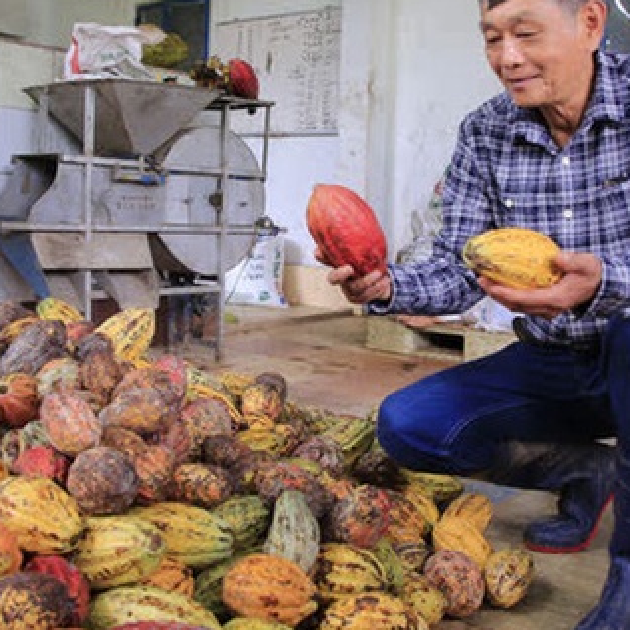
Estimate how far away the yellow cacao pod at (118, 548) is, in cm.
139.4
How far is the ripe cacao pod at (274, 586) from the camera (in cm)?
141.8
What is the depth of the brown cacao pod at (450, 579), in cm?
174.6
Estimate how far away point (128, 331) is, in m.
2.344
